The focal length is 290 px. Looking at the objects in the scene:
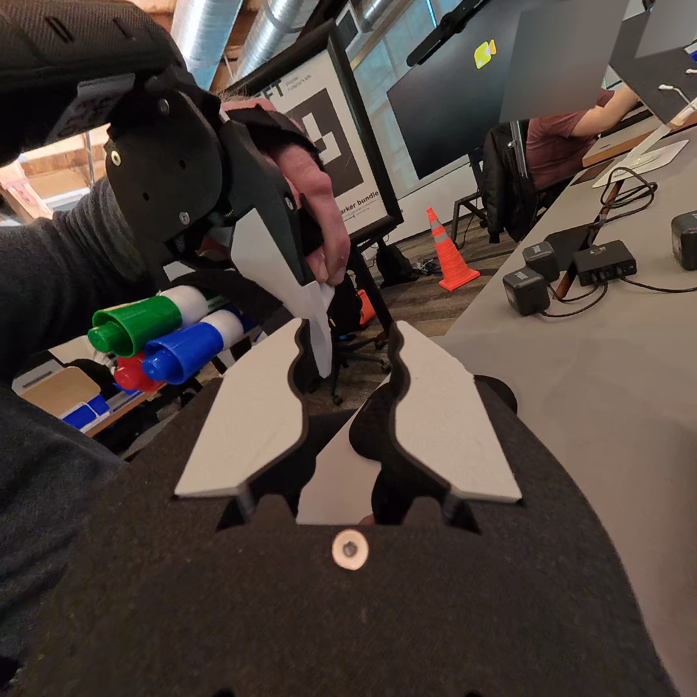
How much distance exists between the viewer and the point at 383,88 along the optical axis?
14.540 feet

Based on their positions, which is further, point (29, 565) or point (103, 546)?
point (29, 565)

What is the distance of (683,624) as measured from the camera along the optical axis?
14.1cm

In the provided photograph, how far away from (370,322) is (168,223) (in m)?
2.77

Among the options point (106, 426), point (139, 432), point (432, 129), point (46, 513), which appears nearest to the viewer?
point (46, 513)

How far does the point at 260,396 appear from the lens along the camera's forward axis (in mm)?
84

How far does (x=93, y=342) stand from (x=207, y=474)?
0.244 feet

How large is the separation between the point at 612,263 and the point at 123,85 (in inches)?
24.35

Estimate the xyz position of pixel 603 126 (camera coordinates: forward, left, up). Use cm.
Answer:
(126.2, -110.0, 95.8)

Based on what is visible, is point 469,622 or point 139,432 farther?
point 139,432

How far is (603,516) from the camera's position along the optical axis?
0.624ft

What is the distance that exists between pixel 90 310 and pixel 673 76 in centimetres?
140.4

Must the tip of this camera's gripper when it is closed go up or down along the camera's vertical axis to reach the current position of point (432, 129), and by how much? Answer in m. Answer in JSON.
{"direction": "up", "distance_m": 2.266}

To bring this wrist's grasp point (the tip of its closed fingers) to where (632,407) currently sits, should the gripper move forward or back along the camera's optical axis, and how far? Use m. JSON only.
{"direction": "forward", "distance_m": 0.097}

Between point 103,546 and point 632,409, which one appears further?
point 632,409

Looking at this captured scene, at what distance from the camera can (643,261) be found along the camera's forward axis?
0.48 m

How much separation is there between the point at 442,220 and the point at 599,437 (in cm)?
528.2

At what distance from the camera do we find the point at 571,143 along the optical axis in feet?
4.56

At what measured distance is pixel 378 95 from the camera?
177.66 inches

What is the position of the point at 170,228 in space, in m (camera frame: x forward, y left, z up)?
(0.147, 0.090, 0.060)

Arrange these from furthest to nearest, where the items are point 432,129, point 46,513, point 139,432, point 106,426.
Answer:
point 432,129 → point 139,432 → point 106,426 → point 46,513

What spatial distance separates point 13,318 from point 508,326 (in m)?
0.65

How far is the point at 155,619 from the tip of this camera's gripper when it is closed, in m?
0.12

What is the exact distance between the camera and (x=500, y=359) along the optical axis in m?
0.37

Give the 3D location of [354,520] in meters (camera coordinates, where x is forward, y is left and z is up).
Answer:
(0.273, -0.006, -0.161)

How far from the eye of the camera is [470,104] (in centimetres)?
274.2

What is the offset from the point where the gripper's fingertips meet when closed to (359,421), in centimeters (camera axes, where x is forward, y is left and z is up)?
(22.6, -1.3, -10.3)
